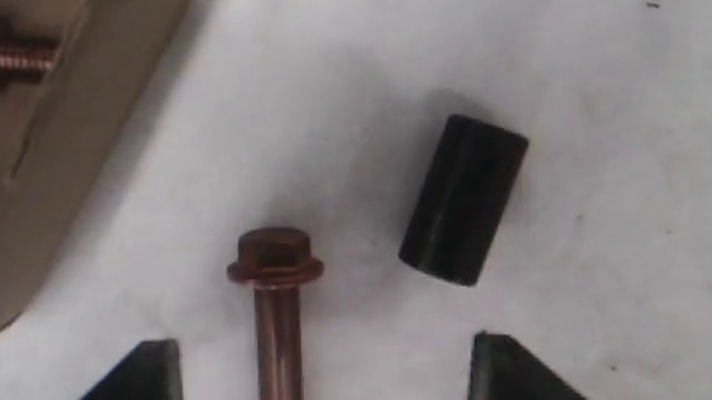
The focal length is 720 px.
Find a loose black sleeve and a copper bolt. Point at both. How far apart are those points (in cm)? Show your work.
Loose black sleeve: at (463, 200), depth ≈ 14.2 cm
Copper bolt: at (278, 393), depth ≈ 14.8 cm
Gap in the image plane ≈ 5.4 cm
Depth gap = 14.8 − 14.2 = 0.6 cm
Straight-line distance = √(gap in the image plane² + depth gap²) = √(5.4² + 0.6²) = 5.4 cm
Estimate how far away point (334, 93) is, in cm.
15.0
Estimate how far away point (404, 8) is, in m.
0.149
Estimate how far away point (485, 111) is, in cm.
15.1
